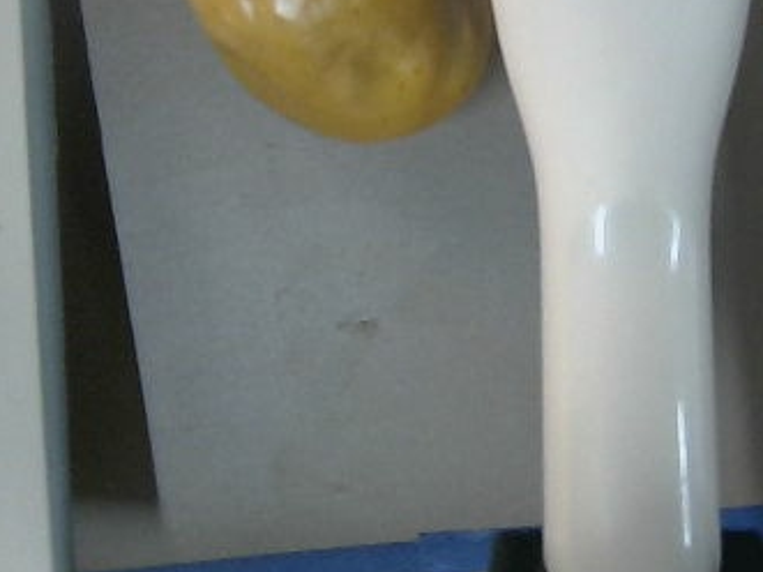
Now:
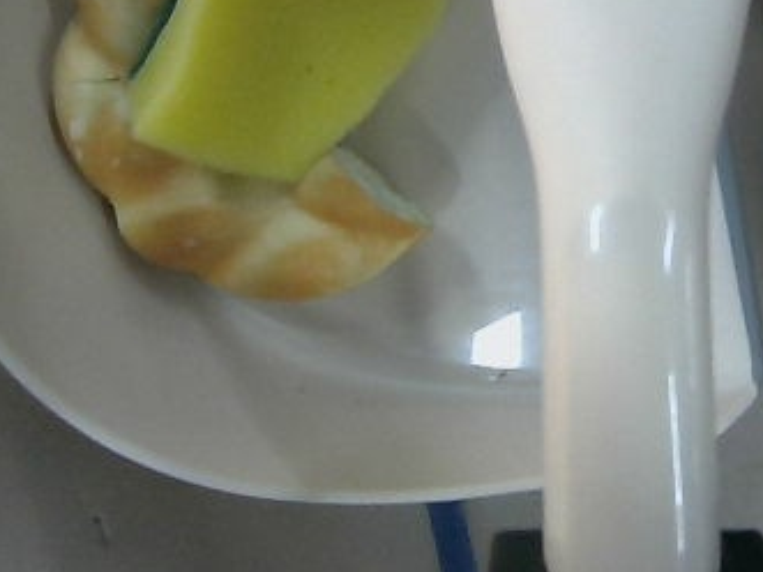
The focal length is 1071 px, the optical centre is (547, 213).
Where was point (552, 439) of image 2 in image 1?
moved
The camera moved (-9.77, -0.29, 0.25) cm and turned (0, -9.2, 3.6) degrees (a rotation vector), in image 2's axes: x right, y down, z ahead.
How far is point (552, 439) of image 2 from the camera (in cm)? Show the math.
Match in image 1: it moved, so can't triangulate
Depth by eye ≈ 14.9 cm
